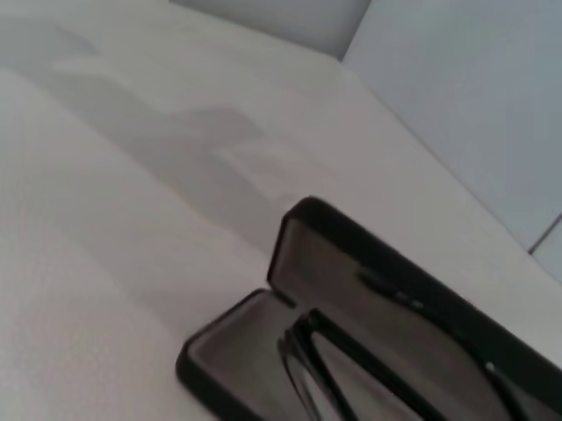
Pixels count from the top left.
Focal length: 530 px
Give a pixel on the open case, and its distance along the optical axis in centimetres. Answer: (264, 337), 23.8cm
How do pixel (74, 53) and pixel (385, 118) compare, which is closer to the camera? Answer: Between pixel (74, 53) and pixel (385, 118), the one that comes first in depth is pixel (74, 53).
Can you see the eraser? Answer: nope
